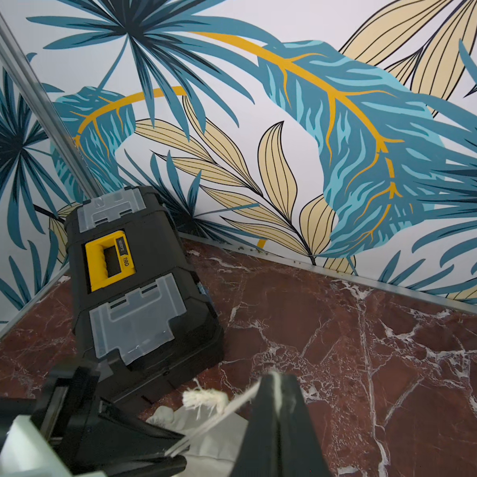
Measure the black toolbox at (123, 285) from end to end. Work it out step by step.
True size ≈ 41.4 cm
Endpoints: (83, 202), (174, 389)
Size in pixels = √((174 − 83)² + (389 − 202)²) = 208 px
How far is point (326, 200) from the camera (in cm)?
58.0
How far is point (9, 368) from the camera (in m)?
0.544
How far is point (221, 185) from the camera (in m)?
0.643
